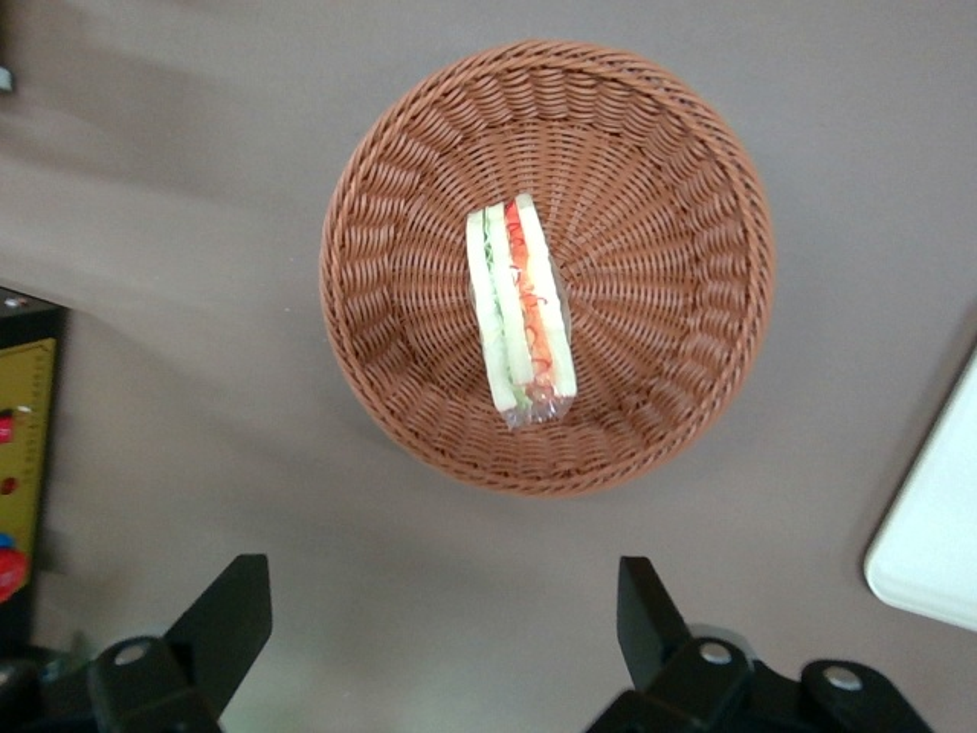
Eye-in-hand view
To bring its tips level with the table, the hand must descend 299 mm.
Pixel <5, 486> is 47 mm above the table.
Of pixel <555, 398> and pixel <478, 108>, pixel <555, 398> is higher.
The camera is 443 mm above the table.
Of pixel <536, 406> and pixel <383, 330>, pixel <383, 330> is lower.
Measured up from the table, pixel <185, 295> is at 0 mm.
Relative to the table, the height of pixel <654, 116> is 40 mm.
